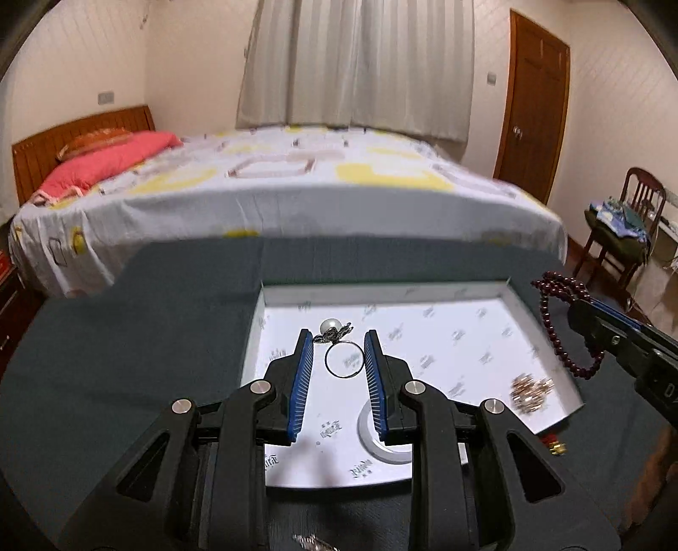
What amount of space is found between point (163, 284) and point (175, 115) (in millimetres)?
1947

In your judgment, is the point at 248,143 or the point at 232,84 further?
the point at 232,84

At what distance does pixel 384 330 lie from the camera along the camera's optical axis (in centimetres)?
27.6

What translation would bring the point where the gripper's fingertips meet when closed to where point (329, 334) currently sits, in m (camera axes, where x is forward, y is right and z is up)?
(0.136, -0.010, -0.028)

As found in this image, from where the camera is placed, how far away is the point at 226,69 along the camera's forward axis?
1.309 metres

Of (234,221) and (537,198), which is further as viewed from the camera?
(537,198)

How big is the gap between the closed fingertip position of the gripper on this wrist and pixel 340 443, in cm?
10.7

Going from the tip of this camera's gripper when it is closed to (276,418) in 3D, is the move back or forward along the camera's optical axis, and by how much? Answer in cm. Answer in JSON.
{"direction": "back", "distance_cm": 6.4}

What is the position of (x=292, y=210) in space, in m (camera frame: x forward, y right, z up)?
(0.483, -0.090, 0.120)

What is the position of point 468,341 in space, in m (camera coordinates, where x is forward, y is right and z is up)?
(0.264, 0.145, -0.076)

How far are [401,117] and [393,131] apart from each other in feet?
0.390

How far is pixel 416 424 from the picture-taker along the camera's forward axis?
0.063 m

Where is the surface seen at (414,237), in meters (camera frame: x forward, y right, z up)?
(0.496, 0.147, 0.072)

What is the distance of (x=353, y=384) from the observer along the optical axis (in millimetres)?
221

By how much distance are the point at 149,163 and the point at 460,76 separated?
2.000 meters

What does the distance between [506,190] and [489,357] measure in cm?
58.2

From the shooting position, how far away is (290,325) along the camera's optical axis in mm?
274

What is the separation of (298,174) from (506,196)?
520 millimetres

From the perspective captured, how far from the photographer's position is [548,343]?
222 millimetres

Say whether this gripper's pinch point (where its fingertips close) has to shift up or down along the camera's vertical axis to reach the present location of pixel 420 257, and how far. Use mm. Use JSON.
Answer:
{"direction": "up", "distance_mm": 63}

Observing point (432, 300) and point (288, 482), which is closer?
point (288, 482)

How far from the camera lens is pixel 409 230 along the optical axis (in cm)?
50.1

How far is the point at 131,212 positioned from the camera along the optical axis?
0.458 meters

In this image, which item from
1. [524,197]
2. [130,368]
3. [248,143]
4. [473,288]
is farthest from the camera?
[248,143]

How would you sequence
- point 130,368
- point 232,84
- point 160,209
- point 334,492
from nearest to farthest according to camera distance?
1. point 334,492
2. point 130,368
3. point 160,209
4. point 232,84

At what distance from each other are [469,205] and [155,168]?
3.374ft

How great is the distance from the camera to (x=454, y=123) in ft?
5.074
